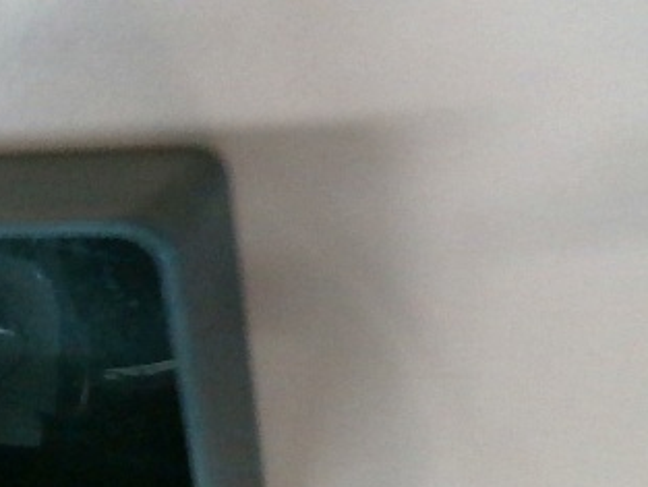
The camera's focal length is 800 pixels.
How far away does the point at [270, 398] sit from the point where this was shot in centimeters?

35.1

Which is farther away in this picture, the point at [218, 469] or the point at [32, 65]?

point at [32, 65]

Calculate the distance from the point at [284, 83] to the point at [218, 469]. Use centimeters.

13.9

